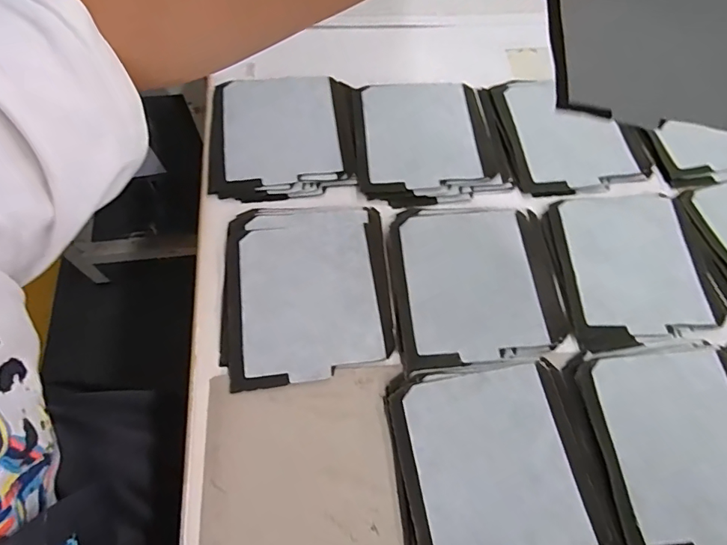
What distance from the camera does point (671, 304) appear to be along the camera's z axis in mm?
378

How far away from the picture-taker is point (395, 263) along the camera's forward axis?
0.388m

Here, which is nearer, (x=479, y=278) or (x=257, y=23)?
(x=257, y=23)

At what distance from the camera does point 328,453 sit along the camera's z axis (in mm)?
326

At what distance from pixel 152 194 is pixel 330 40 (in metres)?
0.697

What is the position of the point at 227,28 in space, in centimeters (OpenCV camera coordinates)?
(-8.6, -15.3, 28.4)

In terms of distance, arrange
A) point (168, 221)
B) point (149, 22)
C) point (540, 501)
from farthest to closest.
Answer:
point (168, 221) > point (540, 501) > point (149, 22)

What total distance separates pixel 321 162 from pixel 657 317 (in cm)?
32.1

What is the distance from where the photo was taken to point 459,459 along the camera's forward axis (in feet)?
1.048

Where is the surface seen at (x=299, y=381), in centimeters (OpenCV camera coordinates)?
(-4.9, 8.2, 34.0)

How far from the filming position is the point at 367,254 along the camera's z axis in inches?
15.32

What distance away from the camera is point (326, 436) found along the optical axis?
13.00 inches

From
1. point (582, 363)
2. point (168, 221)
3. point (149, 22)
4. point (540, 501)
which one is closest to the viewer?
point (149, 22)

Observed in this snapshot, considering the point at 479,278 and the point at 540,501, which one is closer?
the point at 540,501

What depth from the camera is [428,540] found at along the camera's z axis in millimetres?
299

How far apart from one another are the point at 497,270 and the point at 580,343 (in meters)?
0.088

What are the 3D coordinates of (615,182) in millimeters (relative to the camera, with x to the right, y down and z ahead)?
(245, -88, 438)

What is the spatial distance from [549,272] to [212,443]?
0.995ft

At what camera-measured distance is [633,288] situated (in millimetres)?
383

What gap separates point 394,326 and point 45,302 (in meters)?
1.063

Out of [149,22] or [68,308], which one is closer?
[149,22]

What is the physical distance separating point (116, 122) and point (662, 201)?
0.449 metres

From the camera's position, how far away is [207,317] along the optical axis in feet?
1.179
